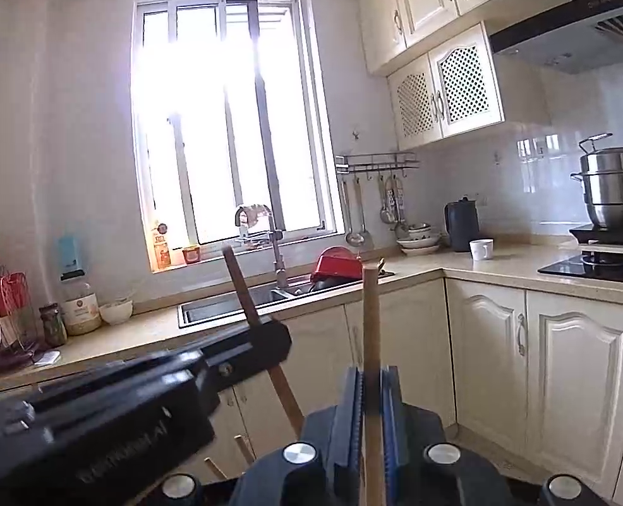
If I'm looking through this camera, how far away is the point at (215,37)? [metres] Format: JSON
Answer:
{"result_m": 1.83}
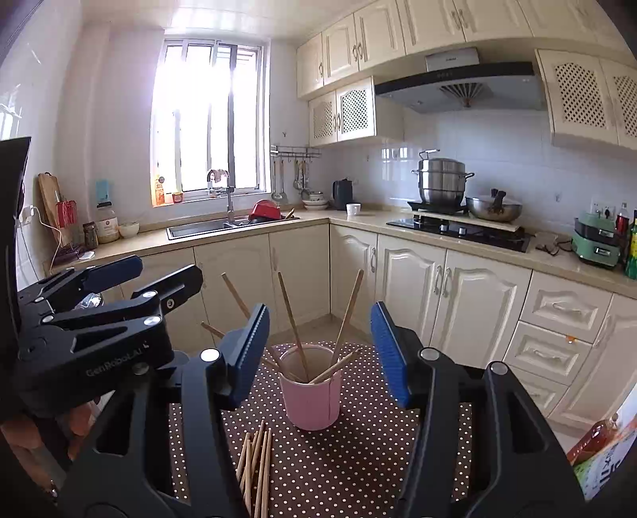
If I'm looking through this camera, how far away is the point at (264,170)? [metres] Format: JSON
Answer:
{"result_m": 1.99}
